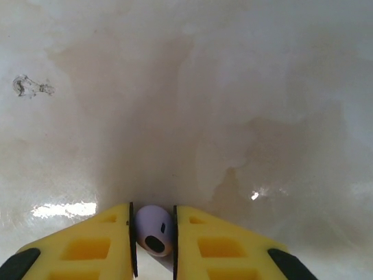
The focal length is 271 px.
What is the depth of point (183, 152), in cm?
8.9
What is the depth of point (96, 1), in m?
0.08
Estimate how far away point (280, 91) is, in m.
0.08
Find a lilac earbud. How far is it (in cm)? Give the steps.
Location: (153, 225)
Edges: (153, 204), (153, 255)
Span in the image = 255 − 204 = 51 px
True span ≈ 1.6 cm
Depth = focal length × true span ÷ span in the image = 271 × 1.6 ÷ 51 = 8.5 cm
